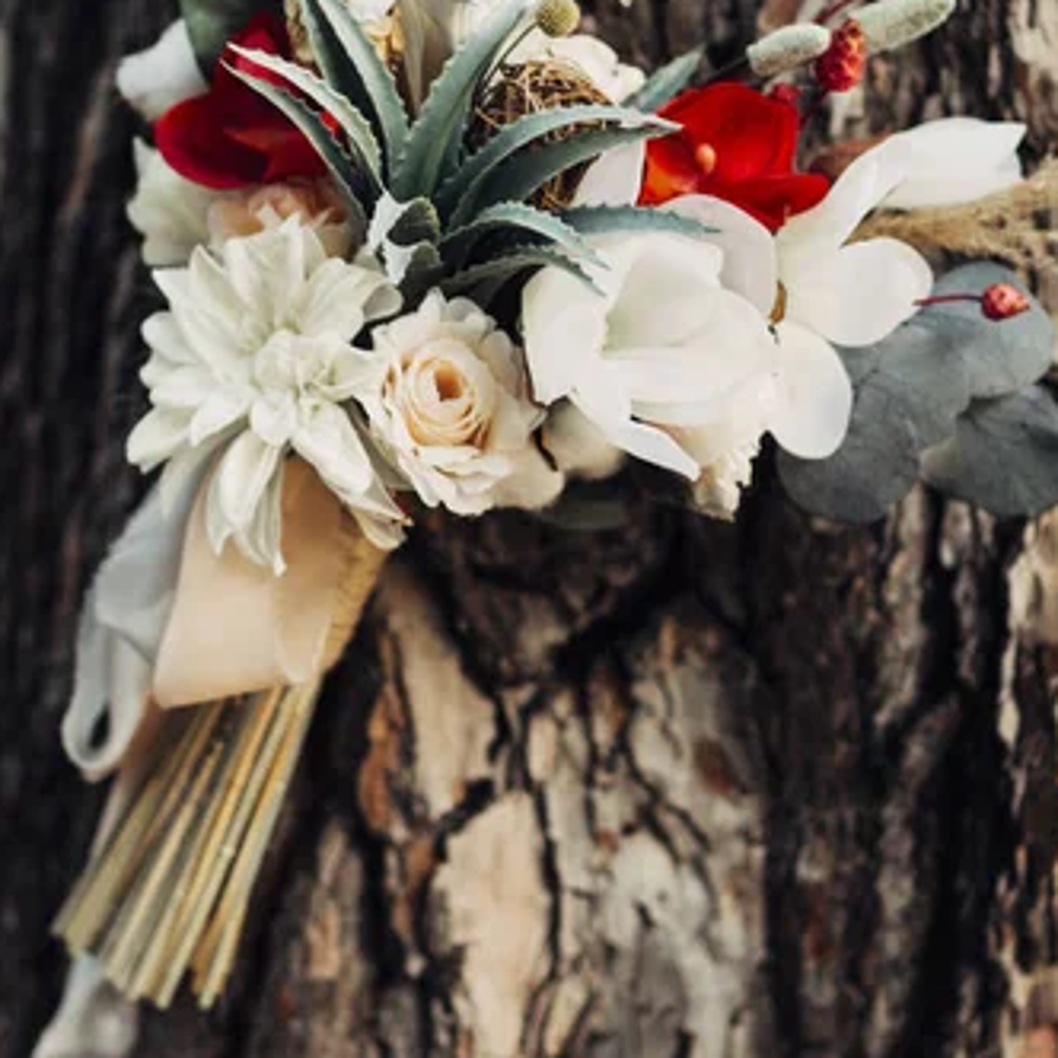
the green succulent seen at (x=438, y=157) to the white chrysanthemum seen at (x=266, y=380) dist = 7 cm
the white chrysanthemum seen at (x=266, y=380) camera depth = 62 cm
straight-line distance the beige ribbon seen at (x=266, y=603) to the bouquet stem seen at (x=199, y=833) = 9 cm
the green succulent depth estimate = 64 cm
